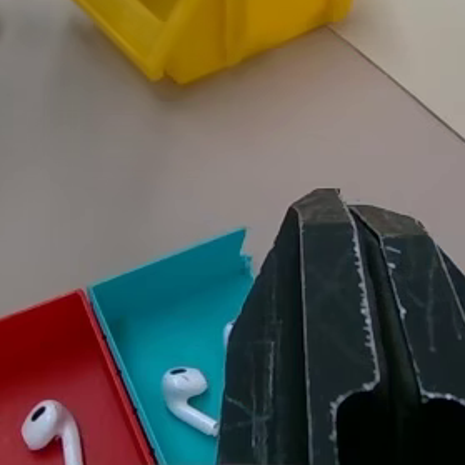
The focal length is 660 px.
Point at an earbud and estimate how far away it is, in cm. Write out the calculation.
Position in the image: (49, 422)
Edges: (30, 414), (82, 455)
Size in pixels = sqrt((82 - 30)^2 + (455 - 414)^2) = 66 px
Actual size ≈ 2.6 cm
Depth = focal length * actual size / size in pixels = 660 * 2.6 / 66 = 26.0 cm
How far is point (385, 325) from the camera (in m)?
0.07
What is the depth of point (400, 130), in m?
0.39
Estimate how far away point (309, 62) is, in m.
0.42
